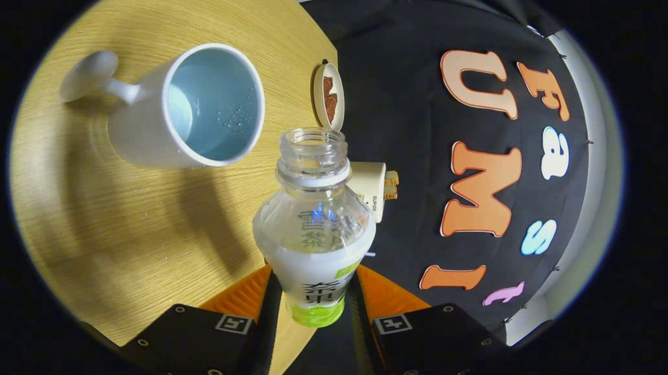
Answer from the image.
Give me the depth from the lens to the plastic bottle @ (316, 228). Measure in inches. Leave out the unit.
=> 3.5
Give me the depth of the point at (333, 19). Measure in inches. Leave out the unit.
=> 25.1
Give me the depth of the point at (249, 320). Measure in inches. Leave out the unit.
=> 2.7
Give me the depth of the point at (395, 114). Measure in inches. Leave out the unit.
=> 26.3
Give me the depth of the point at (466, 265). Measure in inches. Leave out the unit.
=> 26.3
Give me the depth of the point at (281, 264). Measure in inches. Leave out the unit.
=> 3.6
